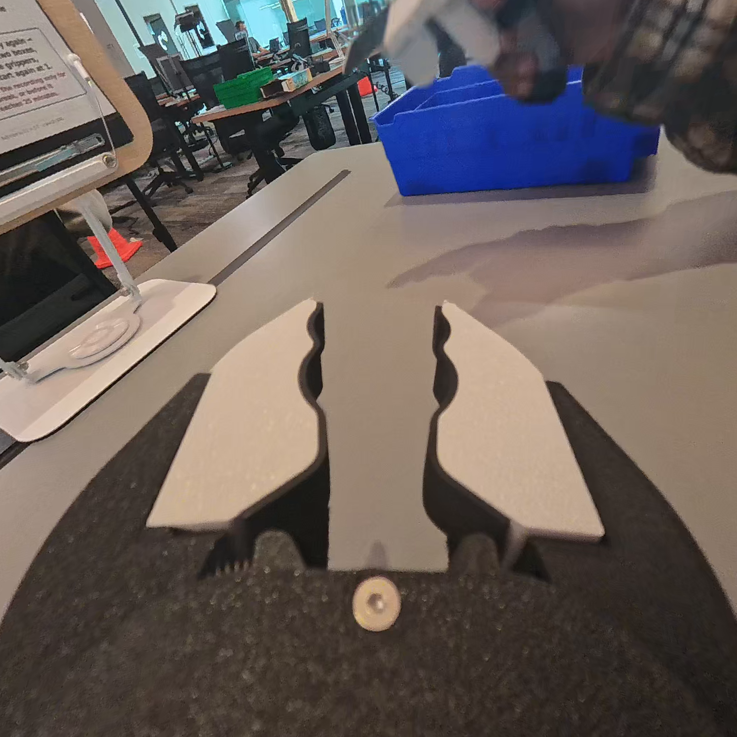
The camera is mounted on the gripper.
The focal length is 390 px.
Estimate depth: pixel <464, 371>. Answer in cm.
approx. 9.5 centimetres
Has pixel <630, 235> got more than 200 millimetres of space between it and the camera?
yes
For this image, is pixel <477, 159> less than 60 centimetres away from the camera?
yes
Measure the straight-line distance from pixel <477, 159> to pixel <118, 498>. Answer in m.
approx. 0.469 metres
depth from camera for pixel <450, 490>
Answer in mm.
approx. 72 millimetres
